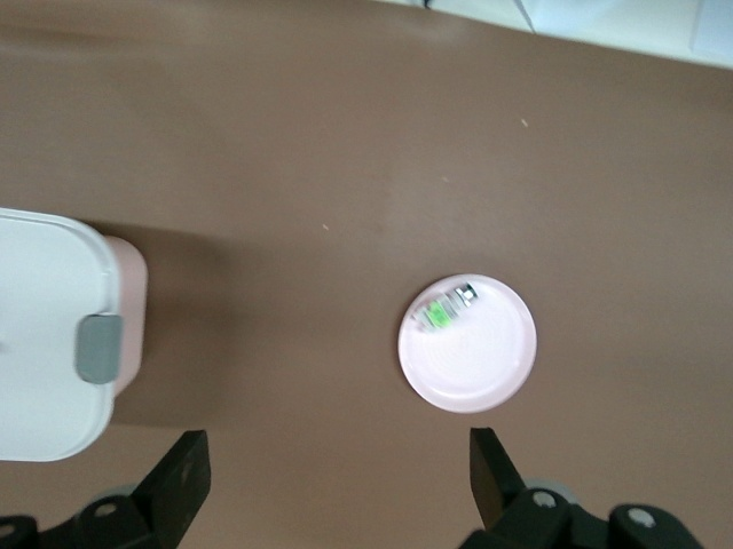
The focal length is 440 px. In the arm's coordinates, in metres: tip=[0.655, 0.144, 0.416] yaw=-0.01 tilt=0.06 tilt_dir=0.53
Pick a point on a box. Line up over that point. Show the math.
Box: at (47, 331)
Going straight down, the gripper lands at: (341, 294)
Offset right in the image ≈ -0.274 m
Offset up in the image ≈ -0.010 m
Image right, in the arm's axes = (cos(yaw), sin(yaw)) = (cos(-0.01), sin(-0.01)) = (1.000, -0.010)
Image up, in the arm's axes = (-sin(yaw), cos(yaw)) = (0.010, 1.000)
Move = offset right × image right + offset up × image up = -0.274 × (1.000, -0.010) + (-0.010) × (0.010, 1.000) = (-0.274, -0.007) m
Goal = tip + move = (0.655, 0.144) + (-0.274, -0.007) = (0.381, 0.137) m
Length of the move = √((-0.274)² + (-0.007)²) = 0.274 m
Lined up before the move (within 0.02 m)? 0.274 ≥ 0.02, so no
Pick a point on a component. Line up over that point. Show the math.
Component: at (441, 309)
Going straight down, the gripper lands at: (341, 294)
Offset right in the image ≈ 0.127 m
Offset up in the image ≈ -0.018 m
Image right, in the arm's axes = (cos(yaw), sin(yaw)) = (cos(-0.01), sin(-0.01)) = (1.000, -0.010)
Image up, in the arm's axes = (-sin(yaw), cos(yaw)) = (0.010, 1.000)
Move = offset right × image right + offset up × image up = 0.127 × (1.000, -0.010) + (-0.018) × (0.010, 1.000) = (0.127, -0.019) m
Goal = tip + move = (0.655, 0.144) + (0.127, -0.019) = (0.782, 0.125) m
Length of the move = √(0.127² + (-0.019)²) = 0.128 m
Lined up before the move (within 0.02 m)? 0.128 ≥ 0.02, so no
